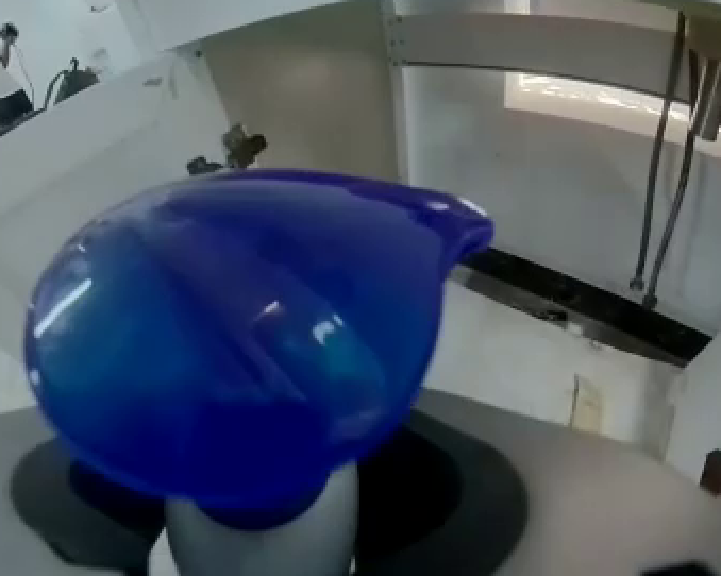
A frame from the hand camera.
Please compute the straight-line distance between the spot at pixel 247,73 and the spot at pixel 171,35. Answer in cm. 12.0 cm.
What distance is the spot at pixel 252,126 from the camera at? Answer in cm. 31.8 cm.
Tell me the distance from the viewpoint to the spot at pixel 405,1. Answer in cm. 42.9 cm.
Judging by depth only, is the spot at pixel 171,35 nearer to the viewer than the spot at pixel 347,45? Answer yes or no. Yes.
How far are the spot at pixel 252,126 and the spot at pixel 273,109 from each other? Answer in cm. 4.2 cm.
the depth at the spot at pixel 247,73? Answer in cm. 28.2 cm.
